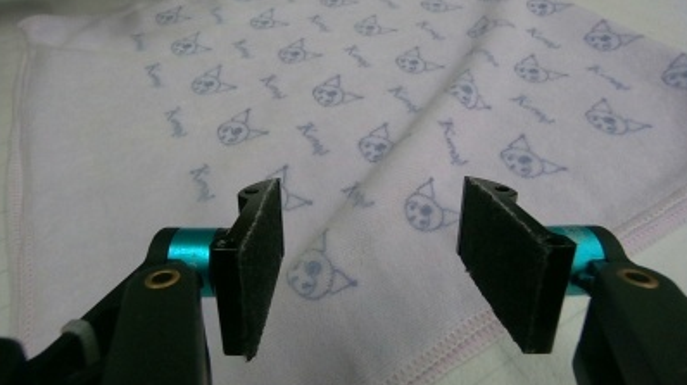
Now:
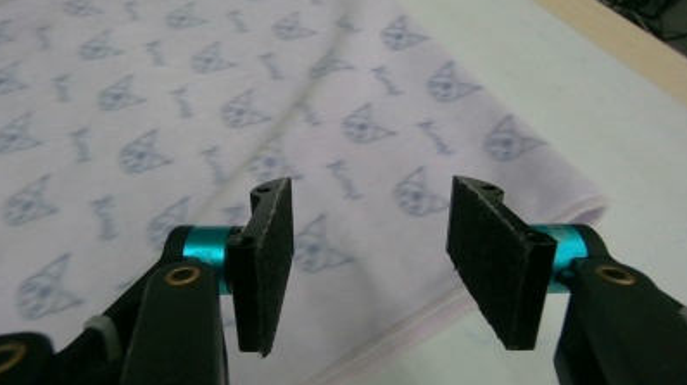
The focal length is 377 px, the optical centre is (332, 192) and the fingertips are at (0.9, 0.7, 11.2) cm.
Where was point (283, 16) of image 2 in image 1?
out of view
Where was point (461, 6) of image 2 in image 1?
out of view
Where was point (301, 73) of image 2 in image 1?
[460, 34]
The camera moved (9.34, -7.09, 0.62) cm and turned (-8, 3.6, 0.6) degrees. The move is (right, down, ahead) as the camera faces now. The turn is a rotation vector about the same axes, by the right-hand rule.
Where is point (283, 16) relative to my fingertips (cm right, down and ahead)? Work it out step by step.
Match in image 1: out of view, so can't triangulate
Depth by eye ≈ 27.5 cm
Right of the camera ≈ -3.6 cm
Down from the camera ≈ -13.0 cm
From the fingertips = (right, down, depth) - fingertips = (-3.6, -13.0, 27.5) - (0.9, 0.7, 11.2) = (-4.5, -13.7, 16.3) cm
Between the fingers? no
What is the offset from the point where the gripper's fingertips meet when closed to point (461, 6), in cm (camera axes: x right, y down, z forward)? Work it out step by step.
Match in image 1: out of view, so can't triangulate
Depth by eye ≈ 28.1 cm
Right of the camera ≈ 9.7 cm
Down from the camera ≈ -14.1 cm
From the fingertips = (right, down, depth) - fingertips = (9.7, -14.1, 28.1) - (0.9, 0.7, 11.2) = (8.8, -14.8, 16.9) cm
Between the fingers? no
